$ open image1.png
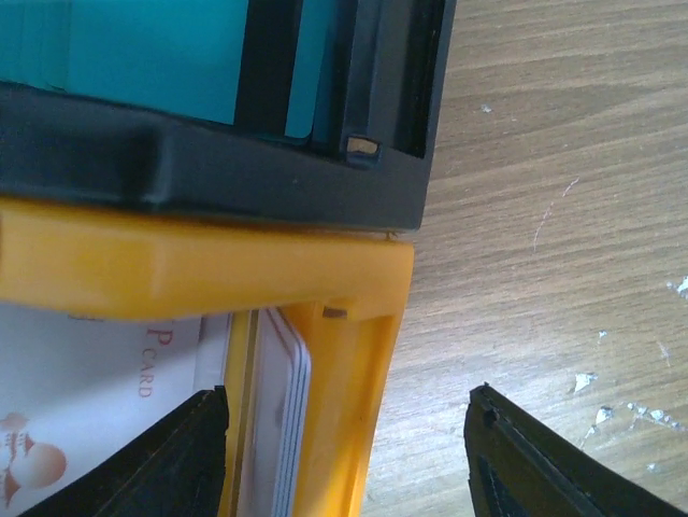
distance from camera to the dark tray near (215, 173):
4 cm
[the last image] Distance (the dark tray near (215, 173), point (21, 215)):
2 cm
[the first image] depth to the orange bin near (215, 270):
5 cm
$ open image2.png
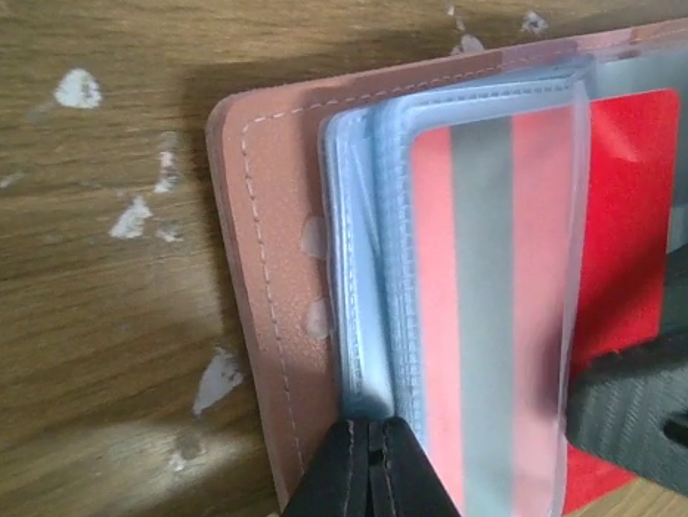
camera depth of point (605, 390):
10 cm
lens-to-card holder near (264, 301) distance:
8 cm
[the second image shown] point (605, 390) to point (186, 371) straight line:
7 cm
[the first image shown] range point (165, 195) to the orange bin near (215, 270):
1 cm
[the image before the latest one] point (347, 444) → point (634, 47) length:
13 cm
